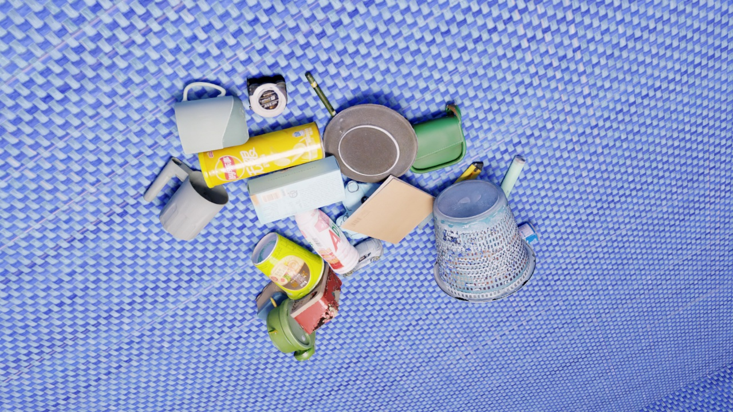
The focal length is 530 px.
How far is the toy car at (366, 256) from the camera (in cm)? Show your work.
Edges: (342, 274), (383, 252)
Physical size parallel to the image plane ≈ 10.4 cm
Size in pixels = √((383 − 342)² + (274 − 252)²) = 47 px
Depth = focal length × physical size ÷ size in pixels = 530 × 10.4 ÷ 47 = 117.3 cm
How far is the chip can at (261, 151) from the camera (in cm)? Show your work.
Edges: (200, 170), (321, 139)
Physical size parallel to the image plane ≈ 22.2 cm
Size in pixels = √((321 − 200)² + (170 − 139)²) = 125 px
Depth = focal length × physical size ÷ size in pixels = 530 × 22.2 ÷ 125 = 94.1 cm
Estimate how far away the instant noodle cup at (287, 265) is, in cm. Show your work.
Edges: (261, 238), (315, 286)
Physical size parallel to the image plane ≈ 15.2 cm
Size in pixels = √((315 − 261)² + (286 − 238)²) = 72 px
Depth = focal length × physical size ÷ size in pixels = 530 × 15.2 ÷ 72 = 111.9 cm
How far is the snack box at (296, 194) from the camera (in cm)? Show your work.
Edges: (252, 203), (342, 177)
Physical size parallel to the image plane ≈ 17.6 cm
Size in pixels = √((342 − 252)² + (203 − 177)²) = 94 px
Depth = focal length × physical size ÷ size in pixels = 530 × 17.6 ÷ 94 = 99.2 cm
